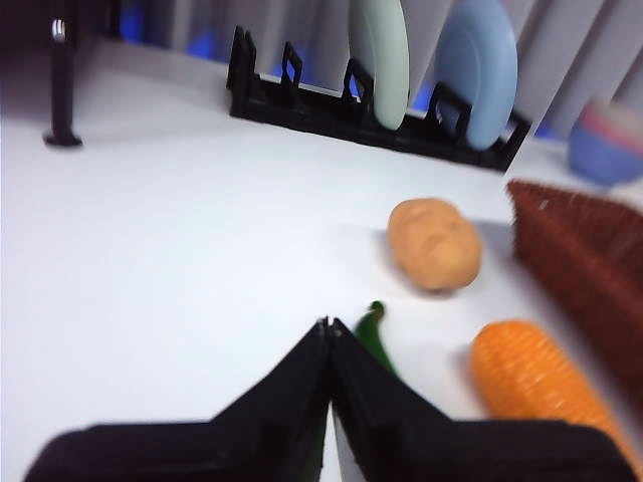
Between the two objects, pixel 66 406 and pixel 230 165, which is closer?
pixel 66 406

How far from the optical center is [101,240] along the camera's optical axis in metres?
0.300

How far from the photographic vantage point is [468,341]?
0.330 meters

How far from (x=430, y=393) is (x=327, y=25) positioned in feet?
2.113

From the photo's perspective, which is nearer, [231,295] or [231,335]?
[231,335]

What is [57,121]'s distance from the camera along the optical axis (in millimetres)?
363

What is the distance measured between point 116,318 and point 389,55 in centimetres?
41.3

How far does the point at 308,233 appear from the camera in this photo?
384 millimetres

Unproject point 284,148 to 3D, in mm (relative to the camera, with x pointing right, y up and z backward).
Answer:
(-50, 106, -516)

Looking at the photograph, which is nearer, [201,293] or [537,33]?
[201,293]

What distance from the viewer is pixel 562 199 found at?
0.476 m

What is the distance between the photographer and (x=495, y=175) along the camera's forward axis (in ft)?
2.162

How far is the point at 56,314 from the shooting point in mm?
243

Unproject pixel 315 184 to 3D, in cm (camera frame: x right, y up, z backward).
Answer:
(-1.3, 5.9, -46.4)

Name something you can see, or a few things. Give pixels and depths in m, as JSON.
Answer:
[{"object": "cucumber", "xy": [374, 336], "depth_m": 0.281}, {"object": "potato", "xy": [434, 244], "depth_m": 0.323}]

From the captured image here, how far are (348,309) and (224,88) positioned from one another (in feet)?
1.375

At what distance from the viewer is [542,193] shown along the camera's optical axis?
46.4 cm

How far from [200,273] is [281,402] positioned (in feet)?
0.759
